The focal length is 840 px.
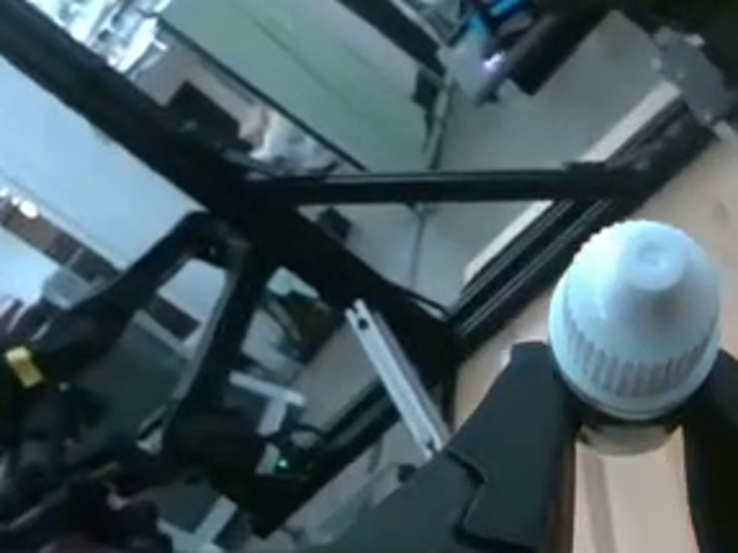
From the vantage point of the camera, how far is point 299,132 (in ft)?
16.044

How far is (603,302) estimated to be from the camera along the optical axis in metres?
0.075

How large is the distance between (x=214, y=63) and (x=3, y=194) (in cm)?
123.8

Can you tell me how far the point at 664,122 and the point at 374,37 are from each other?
182.53 inches

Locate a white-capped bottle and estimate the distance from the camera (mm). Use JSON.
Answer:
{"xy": [636, 322], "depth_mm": 73}

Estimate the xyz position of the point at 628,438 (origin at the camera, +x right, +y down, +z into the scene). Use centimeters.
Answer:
(2.9, 1.9, 9.2)

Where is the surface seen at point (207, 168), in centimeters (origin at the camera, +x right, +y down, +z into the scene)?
(-12.0, -8.4, 67.4)

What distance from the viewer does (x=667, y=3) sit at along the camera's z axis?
1.899 ft

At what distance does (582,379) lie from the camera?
83 millimetres

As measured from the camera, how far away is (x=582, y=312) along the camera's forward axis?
0.078m

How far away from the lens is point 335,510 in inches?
30.38

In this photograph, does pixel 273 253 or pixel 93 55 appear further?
pixel 273 253

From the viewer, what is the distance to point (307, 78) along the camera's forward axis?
4.801 meters

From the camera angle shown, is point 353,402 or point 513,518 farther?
point 353,402

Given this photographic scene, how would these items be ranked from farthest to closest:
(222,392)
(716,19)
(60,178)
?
(60,178) → (222,392) → (716,19)

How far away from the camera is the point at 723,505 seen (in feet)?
0.264

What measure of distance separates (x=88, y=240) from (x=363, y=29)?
204.3cm

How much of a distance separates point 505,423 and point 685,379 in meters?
0.018
